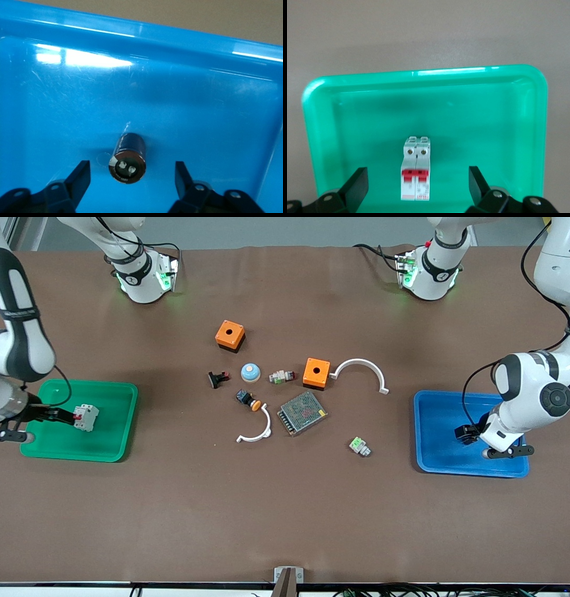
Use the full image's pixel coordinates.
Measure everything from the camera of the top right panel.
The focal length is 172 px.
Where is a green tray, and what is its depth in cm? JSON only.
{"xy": [486, 115], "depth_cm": 25.9}
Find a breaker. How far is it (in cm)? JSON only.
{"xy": [416, 174], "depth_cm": 20.1}
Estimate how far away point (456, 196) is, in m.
0.280
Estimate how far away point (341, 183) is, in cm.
27.3
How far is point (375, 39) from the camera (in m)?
0.243
